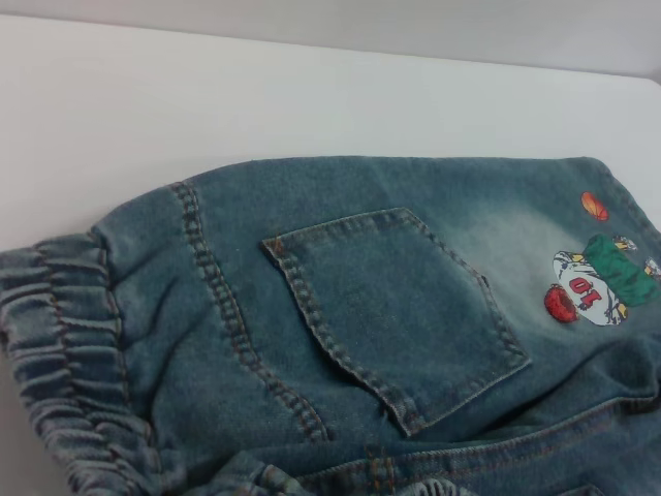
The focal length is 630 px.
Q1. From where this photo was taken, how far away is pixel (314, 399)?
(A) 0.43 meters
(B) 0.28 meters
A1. B

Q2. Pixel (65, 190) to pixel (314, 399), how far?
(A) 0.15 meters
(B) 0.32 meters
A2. A

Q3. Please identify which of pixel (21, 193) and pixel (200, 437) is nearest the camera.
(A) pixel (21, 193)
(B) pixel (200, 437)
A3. B

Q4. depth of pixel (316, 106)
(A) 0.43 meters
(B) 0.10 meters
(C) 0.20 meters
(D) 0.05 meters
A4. A

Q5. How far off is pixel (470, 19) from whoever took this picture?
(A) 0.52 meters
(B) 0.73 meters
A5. A

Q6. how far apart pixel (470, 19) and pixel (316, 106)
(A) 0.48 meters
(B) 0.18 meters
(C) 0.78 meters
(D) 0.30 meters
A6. B

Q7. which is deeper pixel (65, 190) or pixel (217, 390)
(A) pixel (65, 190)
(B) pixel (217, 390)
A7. A

